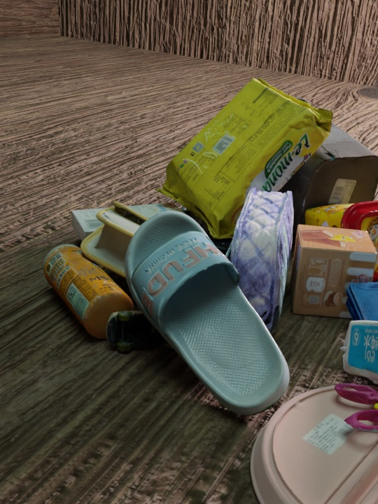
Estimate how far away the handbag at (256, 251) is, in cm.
79.0
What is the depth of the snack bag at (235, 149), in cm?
94.1
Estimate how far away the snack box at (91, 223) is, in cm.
92.9
